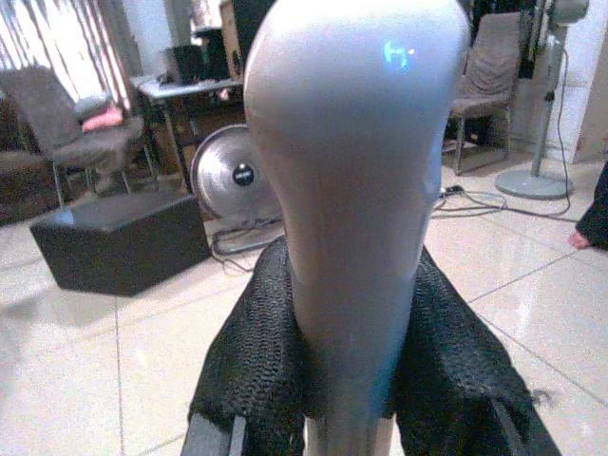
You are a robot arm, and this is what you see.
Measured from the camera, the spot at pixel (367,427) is 3 inches away.
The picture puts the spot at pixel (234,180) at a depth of 59 inches.
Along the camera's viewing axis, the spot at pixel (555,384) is 37 inches out.
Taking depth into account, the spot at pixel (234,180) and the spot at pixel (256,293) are 58 inches apart.
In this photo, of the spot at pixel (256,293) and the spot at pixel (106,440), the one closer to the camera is the spot at pixel (256,293).
